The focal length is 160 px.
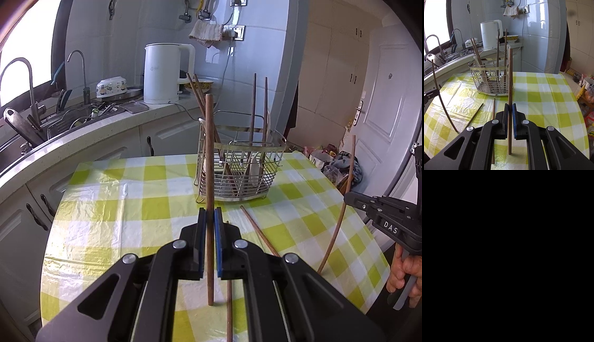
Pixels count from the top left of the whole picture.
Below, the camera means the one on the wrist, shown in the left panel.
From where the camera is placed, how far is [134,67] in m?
0.71

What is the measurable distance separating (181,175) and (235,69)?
23.62 inches

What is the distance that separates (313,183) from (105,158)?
0.68 meters

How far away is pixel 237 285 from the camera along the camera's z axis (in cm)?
20.7

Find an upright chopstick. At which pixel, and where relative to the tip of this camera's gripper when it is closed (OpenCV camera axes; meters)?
(209, 163), offset (0.000, -0.042, -0.012)

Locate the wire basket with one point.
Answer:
[274, 149]

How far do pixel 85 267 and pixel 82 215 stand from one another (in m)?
0.12

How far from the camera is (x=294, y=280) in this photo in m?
0.05

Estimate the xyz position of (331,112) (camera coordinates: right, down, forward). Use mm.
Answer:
(1732, -862, 1716)

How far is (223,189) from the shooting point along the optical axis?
33.1cm

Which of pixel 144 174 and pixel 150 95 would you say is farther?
pixel 150 95

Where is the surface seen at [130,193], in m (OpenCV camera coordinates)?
(-0.178, 0.046, 0.329)

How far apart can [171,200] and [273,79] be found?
25.41 inches

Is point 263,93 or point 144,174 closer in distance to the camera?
point 144,174

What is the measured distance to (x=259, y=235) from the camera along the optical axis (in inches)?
11.25

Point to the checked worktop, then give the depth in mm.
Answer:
[111,211], 284 mm

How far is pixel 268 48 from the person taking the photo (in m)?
0.52

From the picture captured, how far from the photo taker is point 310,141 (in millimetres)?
2119

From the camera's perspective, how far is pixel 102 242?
8.92 inches

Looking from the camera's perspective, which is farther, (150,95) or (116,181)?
(150,95)
